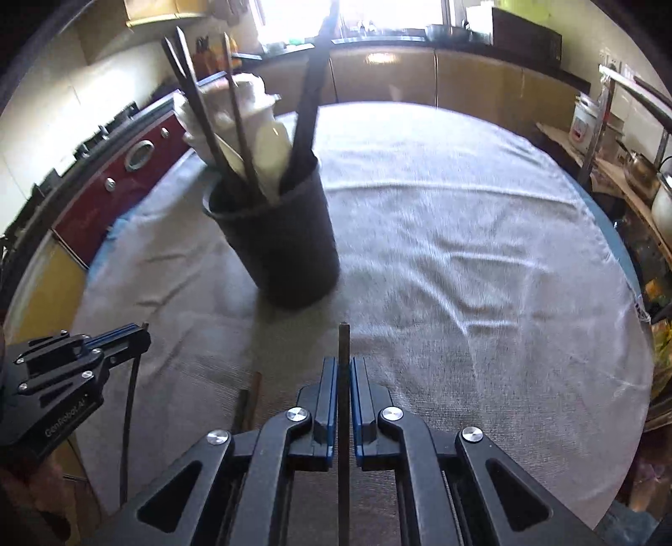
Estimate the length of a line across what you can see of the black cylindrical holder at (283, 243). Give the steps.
Actual size: about 6.9 cm
Edges: (234, 250), (332, 227)
Size in the image = sqrt((332 - 234)^2 + (250 - 227)^2) = 101 px
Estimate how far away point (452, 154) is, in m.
0.317
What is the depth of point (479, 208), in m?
0.247
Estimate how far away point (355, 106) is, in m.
0.493
